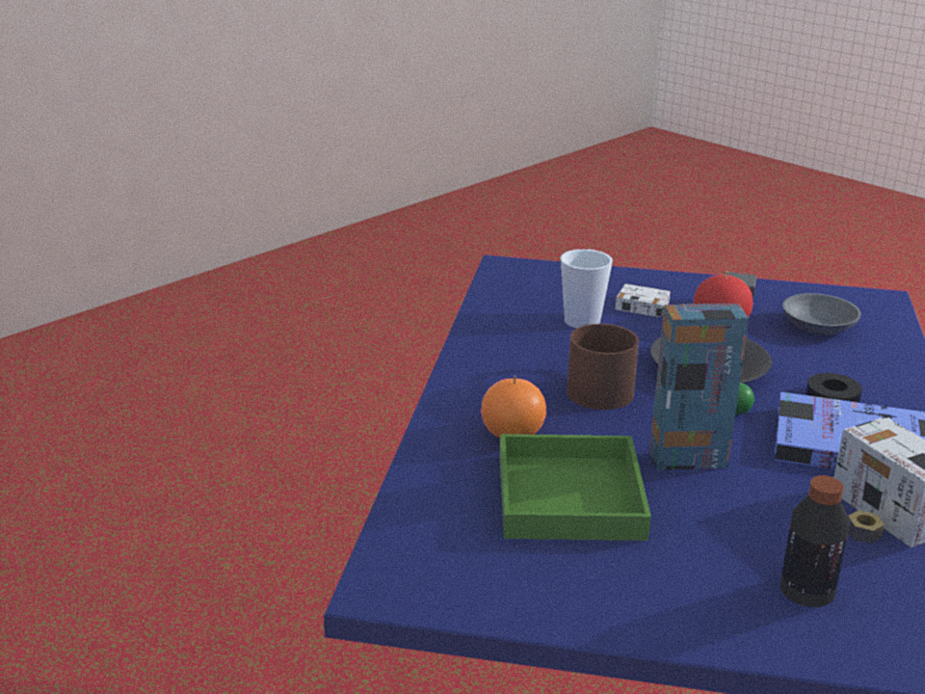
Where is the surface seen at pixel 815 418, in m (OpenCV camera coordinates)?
(0.424, 0.086, 1.422)

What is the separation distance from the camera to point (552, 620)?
1.122 m

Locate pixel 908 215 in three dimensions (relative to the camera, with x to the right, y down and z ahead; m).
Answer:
(1.660, -0.490, 4.415)

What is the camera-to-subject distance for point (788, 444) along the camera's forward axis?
4.491 feet

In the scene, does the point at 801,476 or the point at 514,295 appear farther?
the point at 514,295

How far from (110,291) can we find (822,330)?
2.520m

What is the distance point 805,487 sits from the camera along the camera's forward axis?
1332mm

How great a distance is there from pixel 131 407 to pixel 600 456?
1970 millimetres

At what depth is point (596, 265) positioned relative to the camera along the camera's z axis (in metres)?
1.693

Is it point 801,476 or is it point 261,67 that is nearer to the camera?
point 801,476

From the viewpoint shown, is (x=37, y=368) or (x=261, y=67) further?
(x=261, y=67)

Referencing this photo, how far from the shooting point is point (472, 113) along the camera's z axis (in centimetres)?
451.0

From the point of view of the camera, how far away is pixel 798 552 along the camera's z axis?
1129 millimetres

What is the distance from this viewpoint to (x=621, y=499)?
1298 mm

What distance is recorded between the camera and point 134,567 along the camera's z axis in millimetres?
2471

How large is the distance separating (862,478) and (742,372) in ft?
1.033

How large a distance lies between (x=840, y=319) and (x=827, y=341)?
0.217 feet

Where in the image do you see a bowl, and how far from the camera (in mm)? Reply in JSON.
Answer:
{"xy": [821, 313], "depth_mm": 1725}
